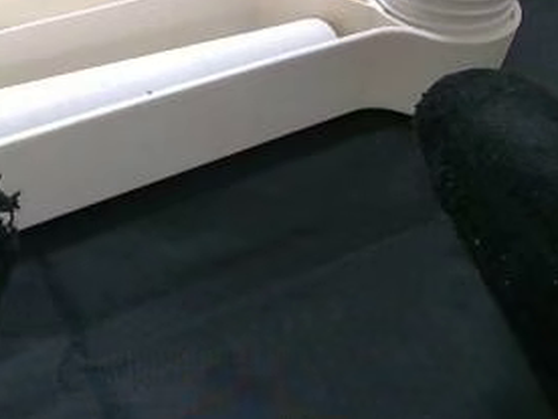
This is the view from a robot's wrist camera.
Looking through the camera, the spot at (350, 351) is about 20 centimeters away.
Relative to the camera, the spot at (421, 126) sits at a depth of 10 centimeters.
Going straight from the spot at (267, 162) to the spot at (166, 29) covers 5 centimeters.
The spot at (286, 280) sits 22 centimeters from the camera.
